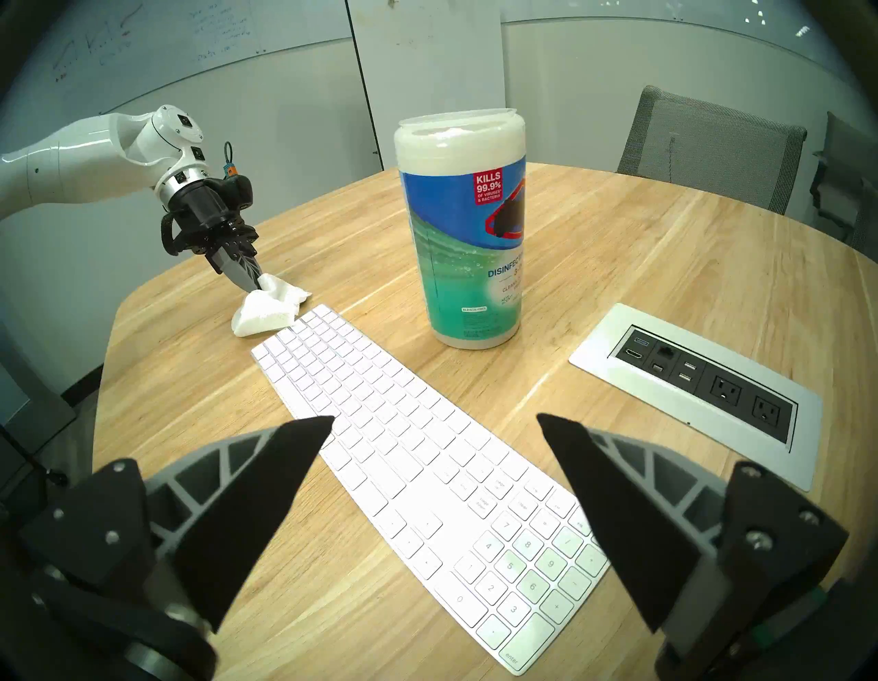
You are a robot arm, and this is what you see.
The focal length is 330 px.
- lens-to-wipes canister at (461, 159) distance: 23.0 cm.
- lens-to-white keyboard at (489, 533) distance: 21.8 cm.
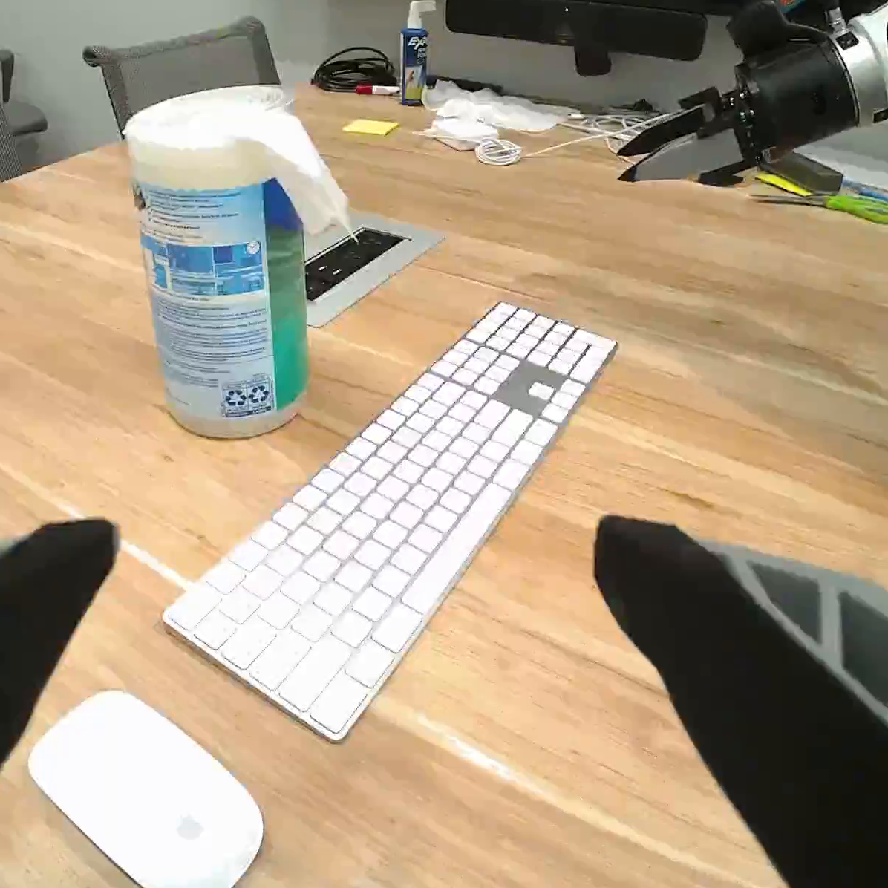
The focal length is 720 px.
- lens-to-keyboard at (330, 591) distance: 38.4 cm.
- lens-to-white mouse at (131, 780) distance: 28.5 cm.
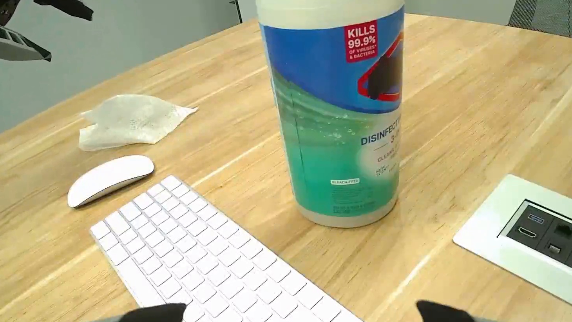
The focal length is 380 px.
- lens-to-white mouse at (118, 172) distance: 46.2 cm.
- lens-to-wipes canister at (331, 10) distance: 23.0 cm.
